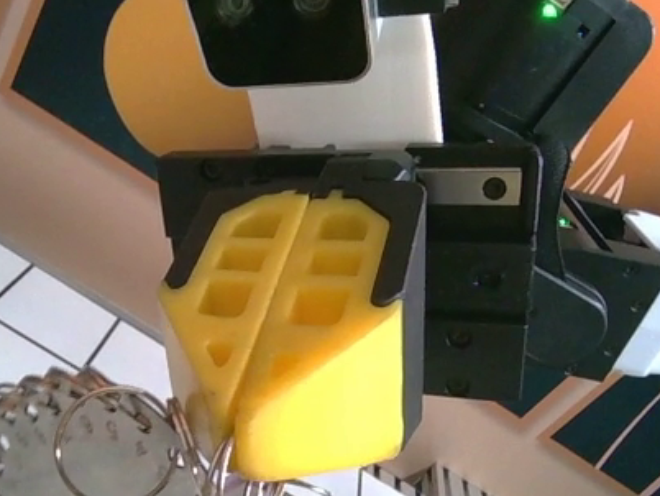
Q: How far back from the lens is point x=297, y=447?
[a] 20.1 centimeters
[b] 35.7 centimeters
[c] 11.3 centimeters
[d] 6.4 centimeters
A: [c] 11.3 centimeters
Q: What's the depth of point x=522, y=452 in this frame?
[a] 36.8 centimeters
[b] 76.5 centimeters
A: [b] 76.5 centimeters
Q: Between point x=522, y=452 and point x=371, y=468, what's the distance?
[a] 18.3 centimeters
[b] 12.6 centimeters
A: [a] 18.3 centimeters
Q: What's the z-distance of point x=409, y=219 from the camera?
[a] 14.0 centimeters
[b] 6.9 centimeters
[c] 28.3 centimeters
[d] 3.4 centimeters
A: [a] 14.0 centimeters
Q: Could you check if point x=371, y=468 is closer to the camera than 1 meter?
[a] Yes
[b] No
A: [a] Yes
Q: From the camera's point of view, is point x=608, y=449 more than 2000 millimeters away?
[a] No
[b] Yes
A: [a] No
